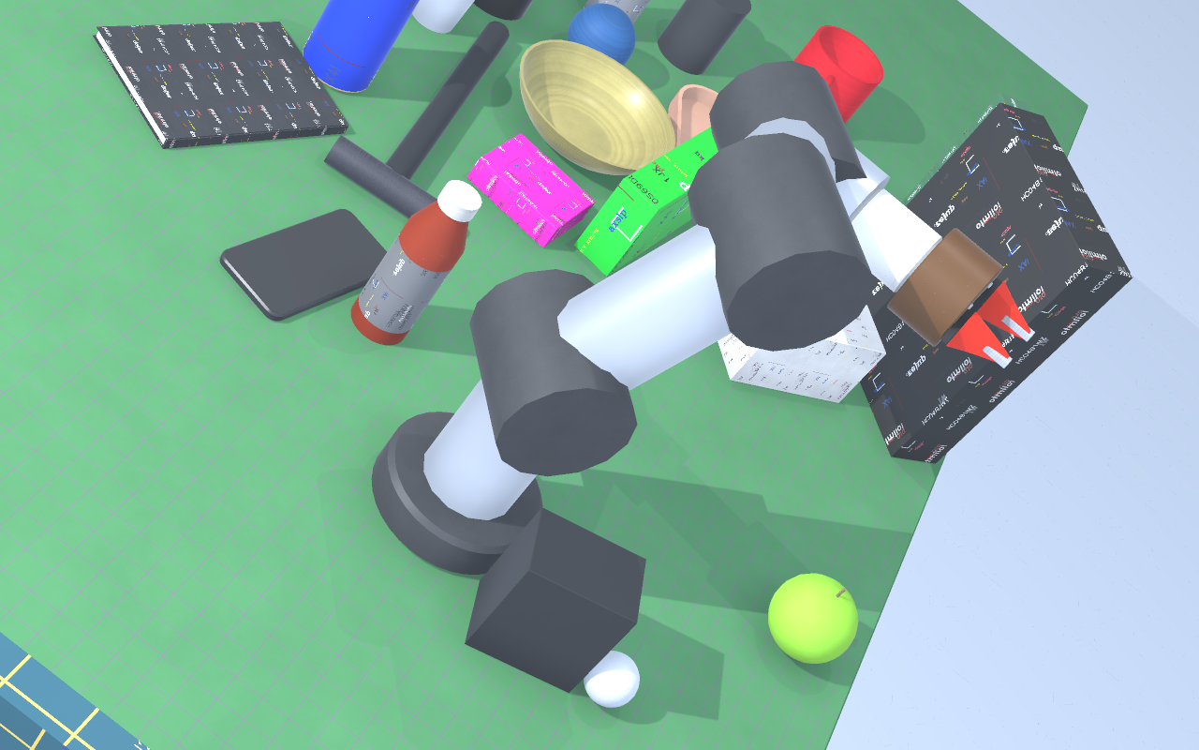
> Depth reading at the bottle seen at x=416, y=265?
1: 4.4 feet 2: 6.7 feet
1
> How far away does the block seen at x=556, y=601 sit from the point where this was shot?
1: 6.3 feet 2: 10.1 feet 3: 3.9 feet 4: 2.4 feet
3
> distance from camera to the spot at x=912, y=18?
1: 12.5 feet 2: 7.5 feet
2
